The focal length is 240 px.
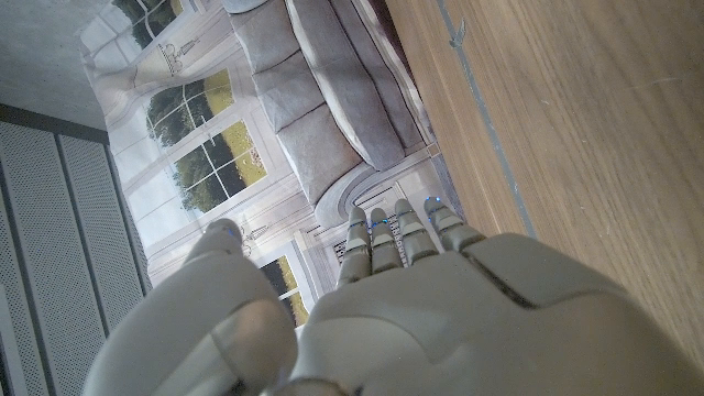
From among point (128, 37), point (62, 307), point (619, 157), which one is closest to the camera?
point (619, 157)

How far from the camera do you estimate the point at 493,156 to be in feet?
1.038

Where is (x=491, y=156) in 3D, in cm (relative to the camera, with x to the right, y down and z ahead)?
(18.9, -5.8, 32.2)

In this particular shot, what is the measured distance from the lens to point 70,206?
1.168m

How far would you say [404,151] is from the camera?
59.8 centimetres

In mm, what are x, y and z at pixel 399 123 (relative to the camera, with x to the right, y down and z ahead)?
(130, -183, 602)

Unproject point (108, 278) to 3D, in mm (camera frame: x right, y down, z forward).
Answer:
(-1148, 327, 1177)

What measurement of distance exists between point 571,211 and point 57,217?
1.753 m

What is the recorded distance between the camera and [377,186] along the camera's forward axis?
2.005 ft

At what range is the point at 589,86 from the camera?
154 millimetres

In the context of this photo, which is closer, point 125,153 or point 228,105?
point 228,105

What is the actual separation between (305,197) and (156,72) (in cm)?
61.3

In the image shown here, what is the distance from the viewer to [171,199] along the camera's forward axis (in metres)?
0.700

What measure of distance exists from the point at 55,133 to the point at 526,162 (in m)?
1.937

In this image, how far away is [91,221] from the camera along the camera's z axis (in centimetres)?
121.5

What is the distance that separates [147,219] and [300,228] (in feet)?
1.530

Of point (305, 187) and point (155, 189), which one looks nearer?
point (305, 187)

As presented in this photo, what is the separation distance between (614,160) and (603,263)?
0.085 m

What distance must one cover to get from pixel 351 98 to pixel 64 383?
1424 mm

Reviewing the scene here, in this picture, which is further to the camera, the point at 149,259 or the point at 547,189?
the point at 149,259

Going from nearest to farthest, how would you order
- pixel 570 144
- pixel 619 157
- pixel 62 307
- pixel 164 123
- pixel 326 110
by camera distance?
pixel 619 157, pixel 570 144, pixel 326 110, pixel 164 123, pixel 62 307

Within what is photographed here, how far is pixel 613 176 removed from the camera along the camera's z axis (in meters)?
0.157

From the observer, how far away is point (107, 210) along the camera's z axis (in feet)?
4.219
